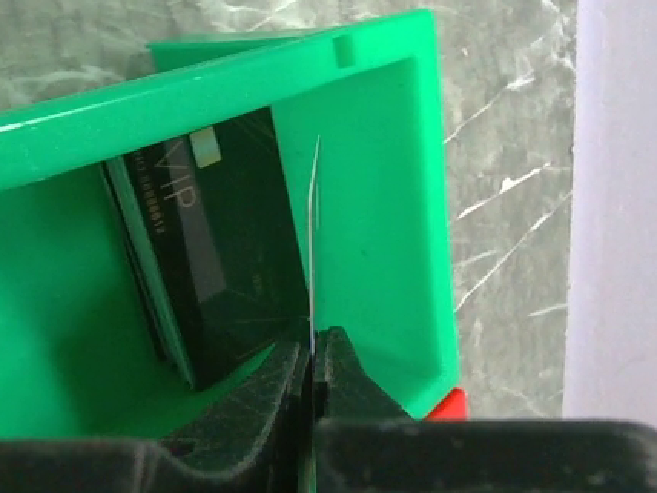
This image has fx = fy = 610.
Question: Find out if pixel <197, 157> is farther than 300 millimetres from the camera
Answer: nope

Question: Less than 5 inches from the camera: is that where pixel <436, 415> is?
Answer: nope

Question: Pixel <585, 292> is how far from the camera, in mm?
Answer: 474 millimetres

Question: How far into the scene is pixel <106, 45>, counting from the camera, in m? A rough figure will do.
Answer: 0.18 metres

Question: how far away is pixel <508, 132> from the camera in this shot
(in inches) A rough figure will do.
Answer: 14 inches

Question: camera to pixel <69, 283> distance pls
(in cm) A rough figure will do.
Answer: 18 centimetres

